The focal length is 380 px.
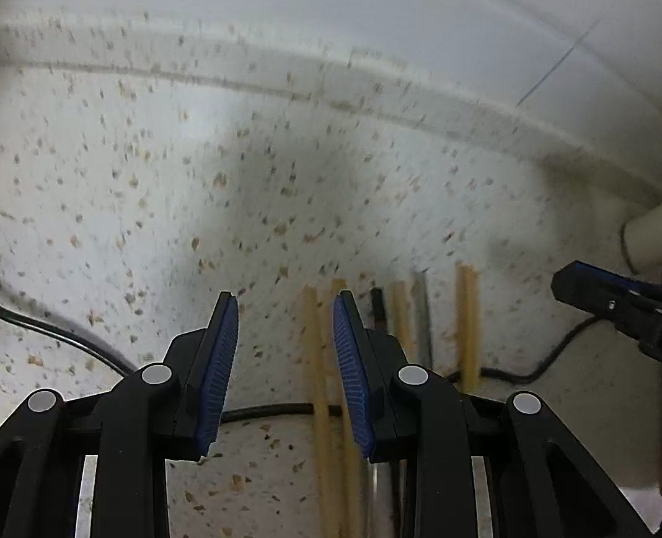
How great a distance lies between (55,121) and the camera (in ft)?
0.656

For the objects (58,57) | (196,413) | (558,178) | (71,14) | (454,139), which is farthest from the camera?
(558,178)

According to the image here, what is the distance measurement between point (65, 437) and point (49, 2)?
0.907 feet

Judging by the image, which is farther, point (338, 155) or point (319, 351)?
point (338, 155)

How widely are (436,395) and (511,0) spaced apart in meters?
0.234

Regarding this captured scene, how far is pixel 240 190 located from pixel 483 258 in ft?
0.604

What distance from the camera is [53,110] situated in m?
0.201

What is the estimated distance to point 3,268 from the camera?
0.557ft

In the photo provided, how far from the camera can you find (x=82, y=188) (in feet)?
0.650

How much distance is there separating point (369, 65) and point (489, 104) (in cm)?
10.4

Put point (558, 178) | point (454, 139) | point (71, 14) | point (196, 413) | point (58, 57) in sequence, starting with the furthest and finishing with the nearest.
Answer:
point (558, 178) > point (454, 139) > point (58, 57) > point (71, 14) > point (196, 413)

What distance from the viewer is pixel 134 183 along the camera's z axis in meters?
0.210

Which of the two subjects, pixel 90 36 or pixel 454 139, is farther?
pixel 454 139

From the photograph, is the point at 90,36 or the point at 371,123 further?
the point at 371,123

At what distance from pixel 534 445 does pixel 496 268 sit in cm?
23.5

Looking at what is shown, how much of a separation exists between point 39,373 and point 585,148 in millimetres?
467

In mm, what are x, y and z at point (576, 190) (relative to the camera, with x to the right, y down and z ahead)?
(266, -72, 343)

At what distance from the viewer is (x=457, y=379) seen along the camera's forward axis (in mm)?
243

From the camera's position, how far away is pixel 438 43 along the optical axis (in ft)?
0.725

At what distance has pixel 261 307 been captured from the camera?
218 mm

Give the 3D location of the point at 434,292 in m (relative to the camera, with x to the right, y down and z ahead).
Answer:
(0.071, 0.017, 0.256)

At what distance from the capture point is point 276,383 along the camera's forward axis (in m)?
0.210

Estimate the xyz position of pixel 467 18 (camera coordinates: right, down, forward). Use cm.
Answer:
(9.4, -15.5, 19.7)
